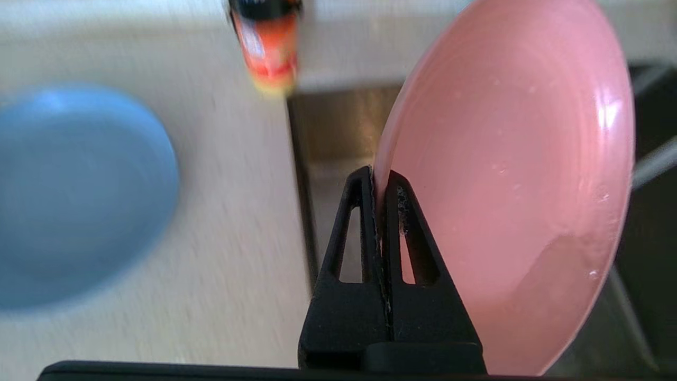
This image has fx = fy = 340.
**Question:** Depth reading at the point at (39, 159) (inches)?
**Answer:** 12.5 inches

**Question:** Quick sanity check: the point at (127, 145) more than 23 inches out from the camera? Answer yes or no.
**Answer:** no

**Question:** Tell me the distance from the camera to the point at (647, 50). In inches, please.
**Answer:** 18.1 inches

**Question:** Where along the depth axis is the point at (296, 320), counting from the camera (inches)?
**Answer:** 11.4 inches

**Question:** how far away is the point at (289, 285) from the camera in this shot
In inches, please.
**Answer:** 11.8 inches

